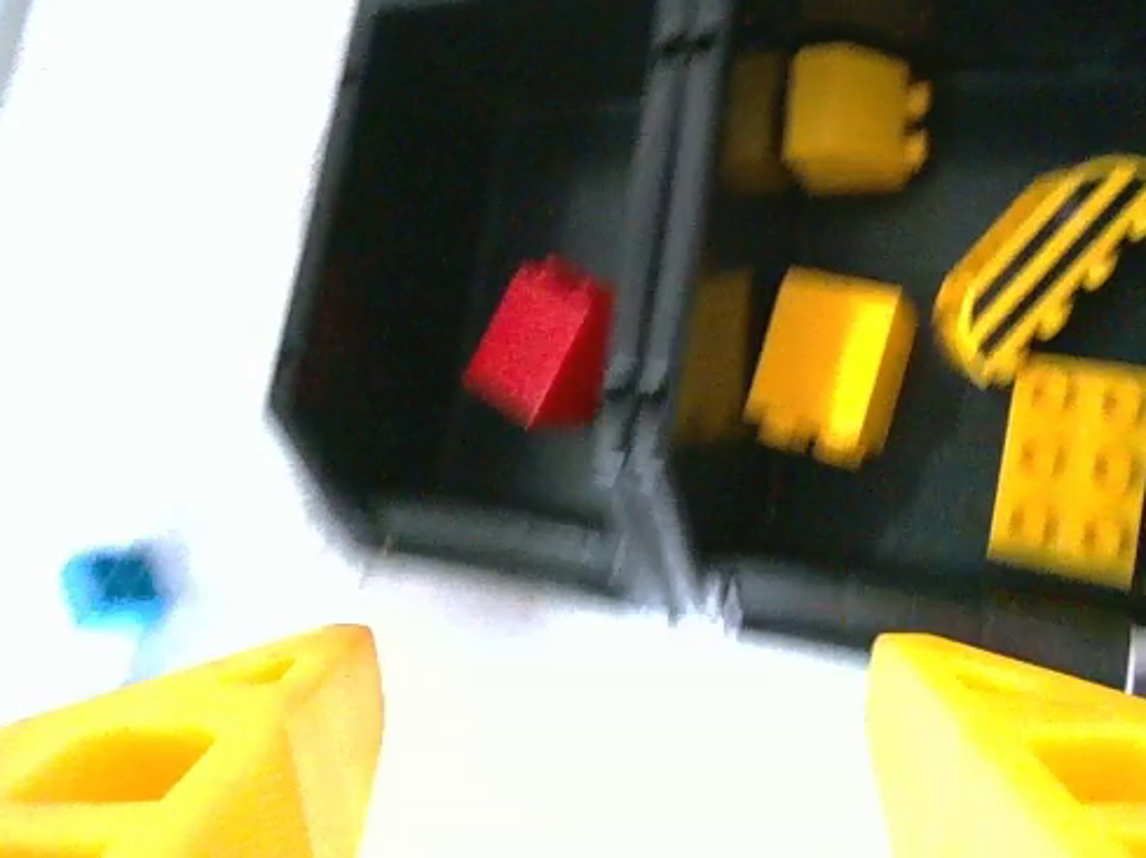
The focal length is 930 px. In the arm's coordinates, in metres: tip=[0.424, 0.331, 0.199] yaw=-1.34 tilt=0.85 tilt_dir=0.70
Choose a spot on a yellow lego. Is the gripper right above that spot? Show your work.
Yellow lego: pixel (1076, 453)
Going straight down, the gripper lands at: (932, 639)
Offset right in the picture ≈ 0.041 m
Offset up in the picture ≈ 0.044 m
Picture right, in the arm's axes = (cos(yaw), sin(yaw)) = (cos(-1.34), sin(-1.34)) = (0.229, -0.973)
Picture up, in the arm's axes = (-sin(yaw), cos(yaw)) = (0.973, 0.229)
Move = offset right × picture right + offset up × picture up = 0.041 × (0.229, -0.973) + 0.044 × (0.973, 0.229) = (0.052, -0.030) m
Target = tip + move = (0.424, 0.331) + (0.052, -0.030) = (0.476, 0.301) m
Length of the move = √(0.052² + (-0.030)²) = 0.060 m
Lined up (within 0.02 m)? 0.060 ≥ 0.02, so no
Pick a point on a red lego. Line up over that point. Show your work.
Red lego: pixel (540, 355)
Going straight down, the gripper lands at: (932, 639)
Offset right in the picture ≈ -0.102 m
Offset up in the picture ≈ 0.082 m
Picture right, in the arm's axes = (cos(yaw), sin(yaw)) = (cos(-1.34), sin(-1.34)) = (0.229, -0.973)
Picture up, in the arm's axes = (-sin(yaw), cos(yaw)) = (0.973, 0.229)
Move = offset right × picture right + offset up × picture up = -0.102 × (0.229, -0.973) + 0.082 × (0.973, 0.229) = (0.056, 0.118) m
Target = tip + move = (0.424, 0.331) + (0.056, 0.118) = (0.480, 0.449) m
Length of the move = √(0.056² + 0.118²) = 0.131 m
Already lined up (within 0.02 m)? 0.131 ≥ 0.02, so no
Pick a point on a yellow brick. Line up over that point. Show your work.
Yellow brick: pixel (858, 101)
Going straight down, the gripper lands at: (932, 639)
Offset right in the picture ≈ -0.002 m
Offset up in the picture ≈ 0.144 m
Picture right, in the arm's axes = (cos(yaw), sin(yaw)) = (cos(-1.34), sin(-1.34)) = (0.229, -0.973)
Picture up, in the arm's axes = (-sin(yaw), cos(yaw)) = (0.973, 0.229)
Move = offset right × picture right + offset up × picture up = -0.002 × (0.229, -0.973) + 0.144 × (0.973, 0.229) = (0.140, 0.035) m
Target = tip + move = (0.424, 0.331) + (0.140, 0.035) = (0.564, 0.366) m
Length of the move = √(0.140² + 0.035²) = 0.144 m
Already lined up (within 0.02 m)? 0.144 ≥ 0.02, so no
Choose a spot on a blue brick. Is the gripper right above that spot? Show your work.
Blue brick: pixel (113, 589)
Going straight down, the gripper lands at: (932, 639)
Offset right in the picture ≈ -0.310 m
Offset up in the picture ≈ 0.013 m
Picture right, in the arm's axes = (cos(yaw), sin(yaw)) = (cos(-1.34), sin(-1.34)) = (0.229, -0.973)
Picture up, in the arm's axes = (-sin(yaw), cos(yaw)) = (0.973, 0.229)
Move = offset right × picture right + offset up × picture up = -0.310 × (0.229, -0.973) + 0.013 × (0.973, 0.229) = (-0.058, 0.305) m
Target = tip + move = (0.424, 0.331) + (-0.058, 0.305) = (0.366, 0.636) m
Length of the move = √((-0.058)² + 0.305²) = 0.310 m
Lined up (within 0.02 m)? 0.310 ≥ 0.02, so no
